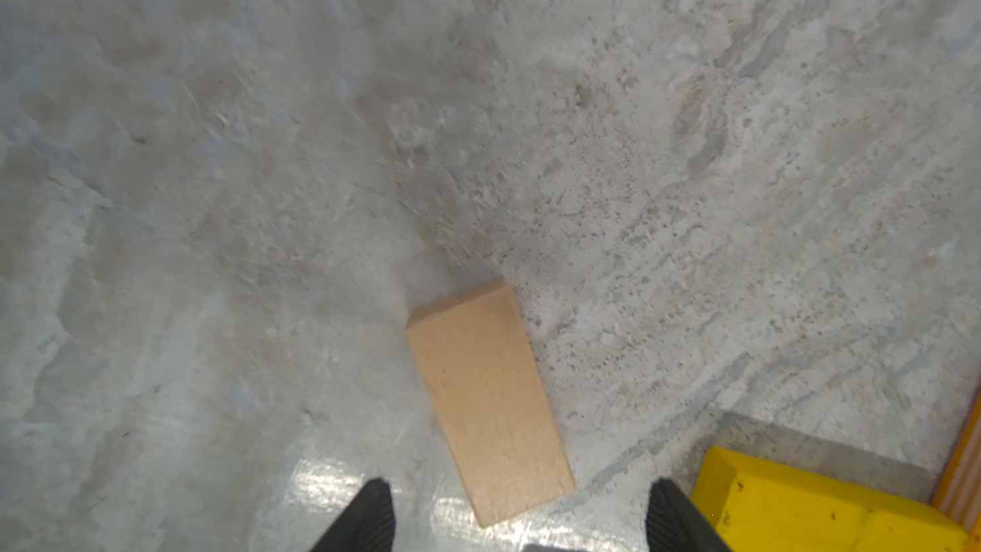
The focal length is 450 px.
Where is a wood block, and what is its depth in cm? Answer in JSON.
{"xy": [467, 339], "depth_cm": 11.8}
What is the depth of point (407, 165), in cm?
12.3
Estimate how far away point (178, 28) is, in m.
0.113
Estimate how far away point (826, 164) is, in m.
0.139
